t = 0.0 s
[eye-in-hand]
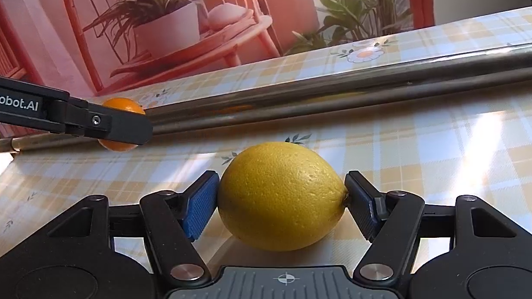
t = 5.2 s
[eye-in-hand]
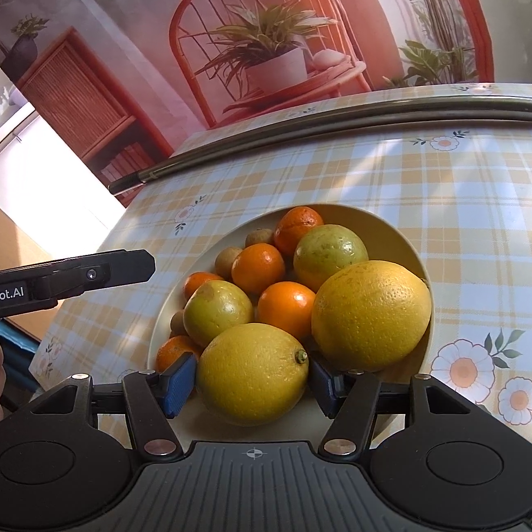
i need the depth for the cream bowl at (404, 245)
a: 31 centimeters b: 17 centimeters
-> b: 17 centimeters
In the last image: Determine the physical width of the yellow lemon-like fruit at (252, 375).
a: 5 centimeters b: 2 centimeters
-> a: 5 centimeters
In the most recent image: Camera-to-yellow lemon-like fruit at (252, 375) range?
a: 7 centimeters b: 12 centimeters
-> b: 12 centimeters
